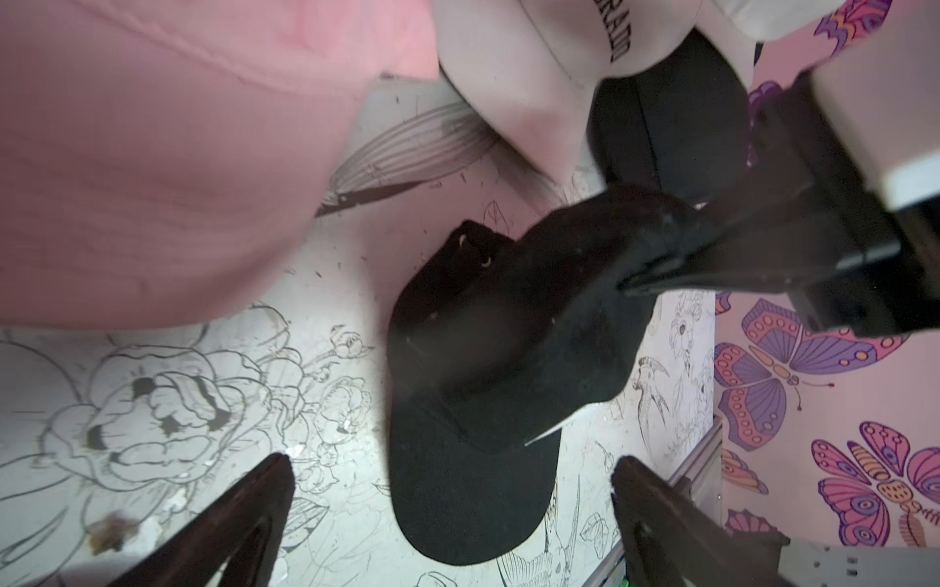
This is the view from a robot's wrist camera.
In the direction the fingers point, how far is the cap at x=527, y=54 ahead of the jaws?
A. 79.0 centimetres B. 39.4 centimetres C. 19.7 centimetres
C.

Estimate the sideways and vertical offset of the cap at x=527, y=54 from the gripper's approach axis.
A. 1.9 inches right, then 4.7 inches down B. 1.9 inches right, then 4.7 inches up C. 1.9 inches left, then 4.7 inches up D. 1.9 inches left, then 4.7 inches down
B.

